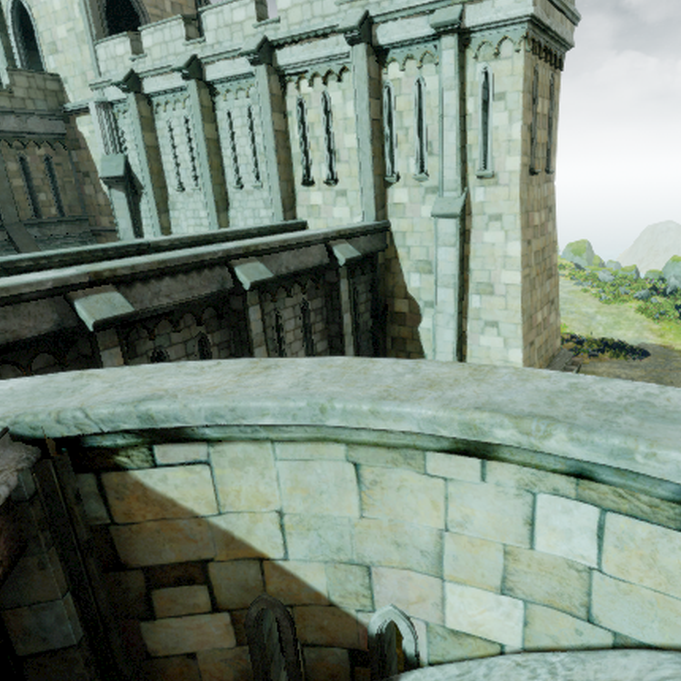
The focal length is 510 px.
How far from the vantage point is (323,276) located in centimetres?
1369

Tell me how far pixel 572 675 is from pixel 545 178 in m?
14.5

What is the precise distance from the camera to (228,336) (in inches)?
448

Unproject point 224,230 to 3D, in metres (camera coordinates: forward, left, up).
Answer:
(14.85, 3.18, 3.07)

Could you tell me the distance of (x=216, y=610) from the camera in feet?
12.6

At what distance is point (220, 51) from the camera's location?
1707cm

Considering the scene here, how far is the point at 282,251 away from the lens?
39.2 feet

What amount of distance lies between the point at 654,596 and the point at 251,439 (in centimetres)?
248

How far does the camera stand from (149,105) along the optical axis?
66.7 feet

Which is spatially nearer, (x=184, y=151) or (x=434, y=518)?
(x=434, y=518)

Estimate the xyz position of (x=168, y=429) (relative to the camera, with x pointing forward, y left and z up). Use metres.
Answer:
(3.34, 1.07, -0.57)

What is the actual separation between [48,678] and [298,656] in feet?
5.36

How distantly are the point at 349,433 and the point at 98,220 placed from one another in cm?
2446

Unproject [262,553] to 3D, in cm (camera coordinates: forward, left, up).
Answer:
(366, 54, -153)

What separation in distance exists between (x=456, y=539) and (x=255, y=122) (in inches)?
671

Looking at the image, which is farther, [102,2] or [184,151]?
[102,2]

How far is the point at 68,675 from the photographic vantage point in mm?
3437

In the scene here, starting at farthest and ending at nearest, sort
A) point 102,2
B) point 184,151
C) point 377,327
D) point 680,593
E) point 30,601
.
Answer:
point 102,2, point 184,151, point 377,327, point 30,601, point 680,593

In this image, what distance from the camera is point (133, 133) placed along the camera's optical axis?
20489 mm

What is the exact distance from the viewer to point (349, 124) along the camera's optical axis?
606 inches

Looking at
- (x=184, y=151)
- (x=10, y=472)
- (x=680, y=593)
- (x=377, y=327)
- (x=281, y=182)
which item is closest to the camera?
(x=680, y=593)

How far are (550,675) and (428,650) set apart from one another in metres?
1.08

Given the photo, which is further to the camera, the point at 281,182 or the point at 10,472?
the point at 281,182
